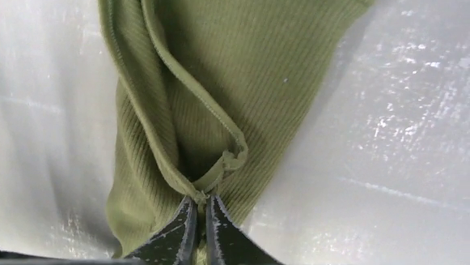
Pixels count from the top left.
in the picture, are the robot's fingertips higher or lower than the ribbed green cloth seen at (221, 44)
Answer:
In the picture, the robot's fingertips appear lower than the ribbed green cloth seen at (221, 44).
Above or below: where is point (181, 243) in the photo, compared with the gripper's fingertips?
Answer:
In the photo, point (181, 243) is below the gripper's fingertips.
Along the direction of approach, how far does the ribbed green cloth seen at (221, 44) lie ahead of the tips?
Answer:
About 4.1cm along the axis.
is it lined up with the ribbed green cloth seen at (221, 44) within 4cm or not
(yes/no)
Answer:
No
